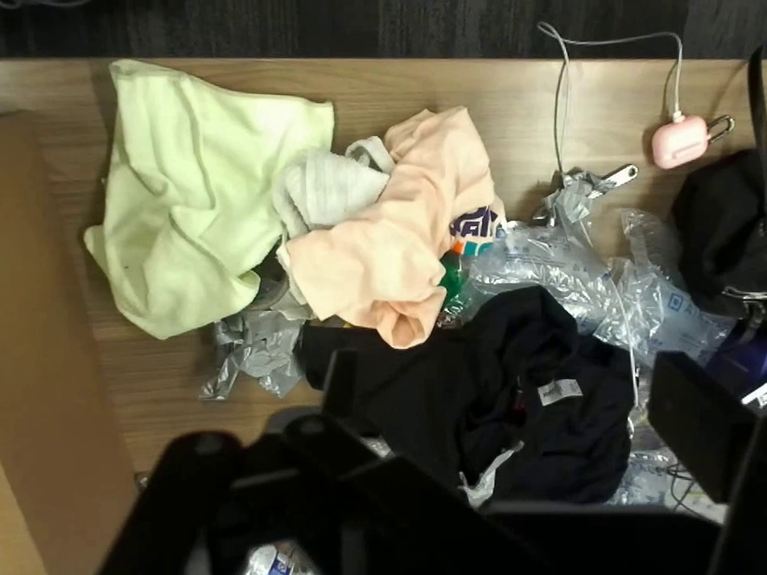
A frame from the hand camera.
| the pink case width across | 2.7 inches |
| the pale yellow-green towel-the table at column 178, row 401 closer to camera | the pale yellow-green towel |
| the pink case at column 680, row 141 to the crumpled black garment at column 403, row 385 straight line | 17.3 inches |
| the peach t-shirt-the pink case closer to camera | the peach t-shirt |
